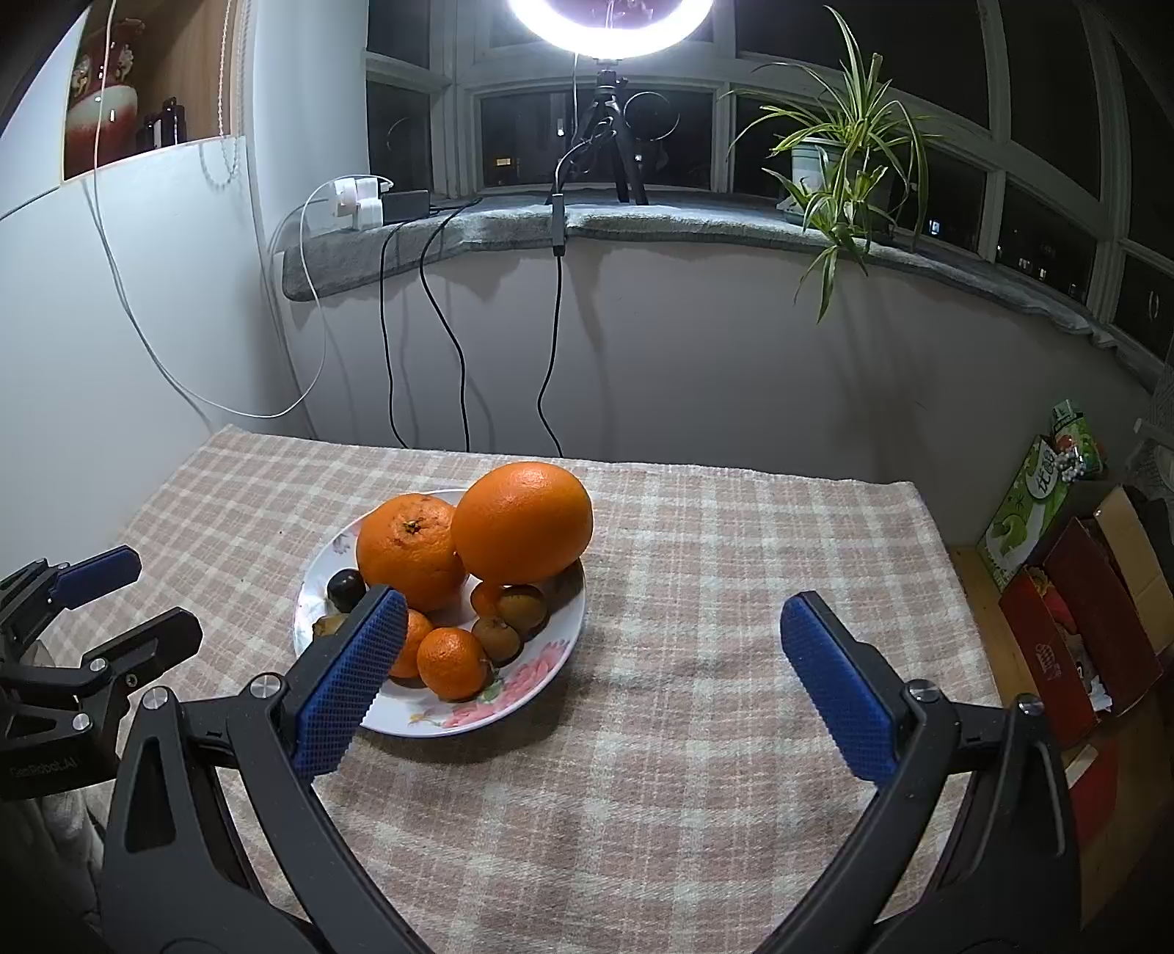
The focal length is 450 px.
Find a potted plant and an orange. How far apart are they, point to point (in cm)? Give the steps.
Potted plant: pixel (878, 130), depth: about 32.1 cm
Orange: pixel (523, 521), depth: about 21.7 cm
Offset in the image plane: about 53.4 cm
Depth offset = 32.1 - 21.7 = 10.4 cm
Distance = sqrt(offset in the image plane^2 + depth offset^2) = sqrt(53.4^2 + 10.4^2) = 54.4 cm
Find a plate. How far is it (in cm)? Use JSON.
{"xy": [413, 713], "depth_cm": 18.4}
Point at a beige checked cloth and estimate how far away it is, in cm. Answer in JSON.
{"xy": [670, 796], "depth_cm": 16.8}
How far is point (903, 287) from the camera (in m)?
0.393
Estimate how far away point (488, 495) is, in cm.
22.3
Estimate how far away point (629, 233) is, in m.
0.424
